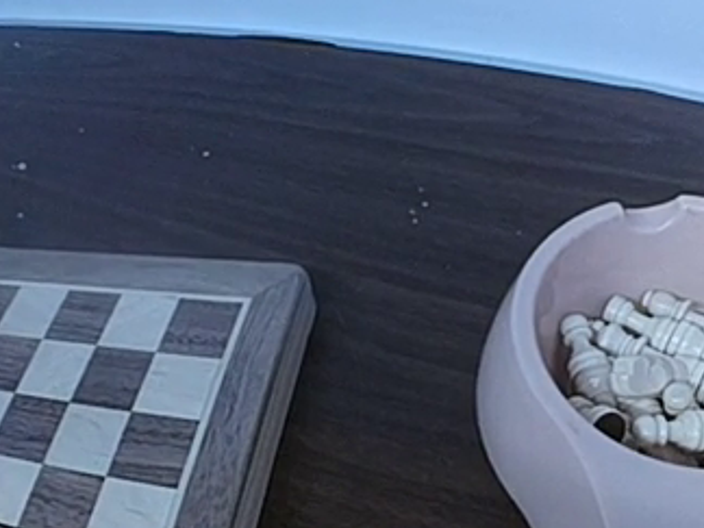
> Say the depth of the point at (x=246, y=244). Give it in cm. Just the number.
37.7
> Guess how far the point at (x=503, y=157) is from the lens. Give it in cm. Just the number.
39.8
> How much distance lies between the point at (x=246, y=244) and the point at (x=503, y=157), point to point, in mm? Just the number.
147
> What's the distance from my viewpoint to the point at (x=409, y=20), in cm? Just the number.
50.8
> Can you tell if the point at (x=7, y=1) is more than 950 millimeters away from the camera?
no
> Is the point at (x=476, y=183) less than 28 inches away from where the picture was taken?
yes
